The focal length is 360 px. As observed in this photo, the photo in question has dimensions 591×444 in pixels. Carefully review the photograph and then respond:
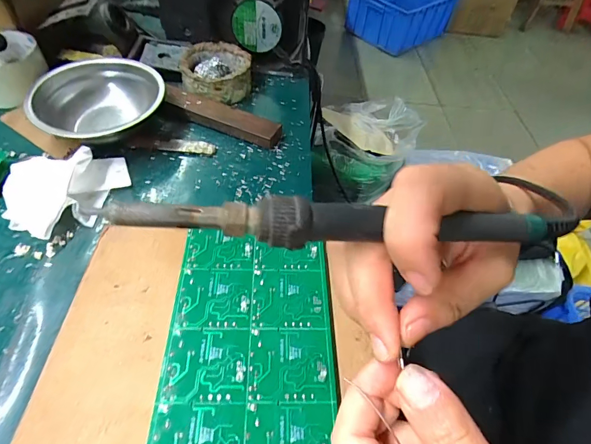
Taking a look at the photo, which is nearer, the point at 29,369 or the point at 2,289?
the point at 29,369

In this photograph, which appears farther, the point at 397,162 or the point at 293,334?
the point at 397,162

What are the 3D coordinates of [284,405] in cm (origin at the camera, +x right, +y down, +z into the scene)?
(-0.6, 10.8, 21.2)

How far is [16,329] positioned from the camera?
0.834 feet

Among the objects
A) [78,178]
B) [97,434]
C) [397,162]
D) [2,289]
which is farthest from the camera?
[397,162]

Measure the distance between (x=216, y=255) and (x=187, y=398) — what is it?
0.327 ft

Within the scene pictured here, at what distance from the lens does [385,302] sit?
14.5 cm

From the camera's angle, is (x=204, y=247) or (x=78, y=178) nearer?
(x=204, y=247)

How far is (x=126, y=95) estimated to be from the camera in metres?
0.404

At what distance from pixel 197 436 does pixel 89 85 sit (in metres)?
0.371

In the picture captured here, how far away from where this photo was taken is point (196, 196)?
0.349 metres

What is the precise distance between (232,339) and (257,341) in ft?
0.052

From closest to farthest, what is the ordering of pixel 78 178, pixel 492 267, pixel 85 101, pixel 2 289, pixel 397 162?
pixel 492 267 → pixel 2 289 → pixel 78 178 → pixel 85 101 → pixel 397 162

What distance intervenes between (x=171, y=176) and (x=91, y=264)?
122mm

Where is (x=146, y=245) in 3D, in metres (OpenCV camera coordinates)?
(-0.118, 0.019, 0.287)

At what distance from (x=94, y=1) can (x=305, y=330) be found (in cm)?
46.1

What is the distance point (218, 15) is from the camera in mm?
443

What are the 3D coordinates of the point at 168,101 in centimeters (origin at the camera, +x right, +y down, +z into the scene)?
(-14.6, -13.8, 41.4)

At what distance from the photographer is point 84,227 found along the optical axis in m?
0.312

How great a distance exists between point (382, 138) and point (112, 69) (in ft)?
2.016

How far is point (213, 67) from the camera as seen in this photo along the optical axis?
44.1cm

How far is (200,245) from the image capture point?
0.918 feet

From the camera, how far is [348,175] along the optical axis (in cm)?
69.8
